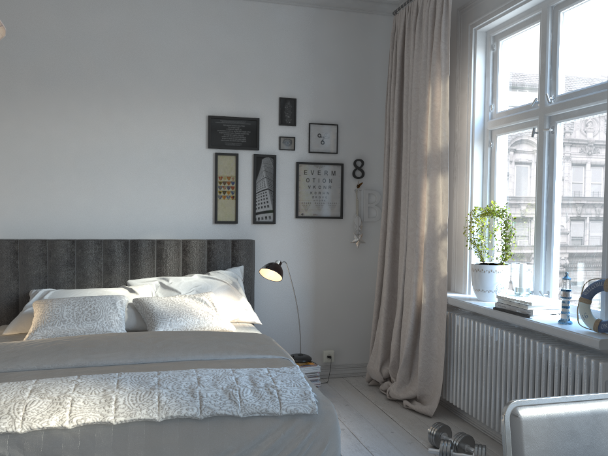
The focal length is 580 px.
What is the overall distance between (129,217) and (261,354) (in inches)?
66.9

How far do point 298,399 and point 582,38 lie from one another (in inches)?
86.2

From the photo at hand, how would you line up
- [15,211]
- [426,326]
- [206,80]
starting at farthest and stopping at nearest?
[206,80] > [15,211] > [426,326]

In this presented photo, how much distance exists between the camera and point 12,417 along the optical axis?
6.02ft

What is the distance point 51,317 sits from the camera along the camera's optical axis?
3.08 metres

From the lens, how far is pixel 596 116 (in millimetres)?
2733

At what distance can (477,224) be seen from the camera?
11.4ft

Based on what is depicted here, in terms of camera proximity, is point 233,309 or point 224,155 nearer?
point 233,309

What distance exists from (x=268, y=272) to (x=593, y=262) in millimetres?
1879

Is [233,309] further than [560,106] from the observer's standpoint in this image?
Yes

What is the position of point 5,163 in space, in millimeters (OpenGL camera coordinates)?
(-1943, 418, -3761)

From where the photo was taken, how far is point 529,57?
3.21 m

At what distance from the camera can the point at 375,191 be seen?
4426 millimetres

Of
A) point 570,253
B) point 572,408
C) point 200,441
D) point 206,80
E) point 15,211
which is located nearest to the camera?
point 572,408

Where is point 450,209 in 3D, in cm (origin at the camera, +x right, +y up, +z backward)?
(95, 12, -377)

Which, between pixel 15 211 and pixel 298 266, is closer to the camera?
pixel 15 211

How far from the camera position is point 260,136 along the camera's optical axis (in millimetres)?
4199

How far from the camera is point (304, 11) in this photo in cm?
426

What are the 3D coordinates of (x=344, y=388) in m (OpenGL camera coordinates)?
(0.29, -1.14, -4.10)

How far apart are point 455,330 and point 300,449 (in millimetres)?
1651

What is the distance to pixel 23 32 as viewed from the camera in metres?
3.77

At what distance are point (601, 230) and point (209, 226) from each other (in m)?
2.50

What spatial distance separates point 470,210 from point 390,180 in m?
0.64
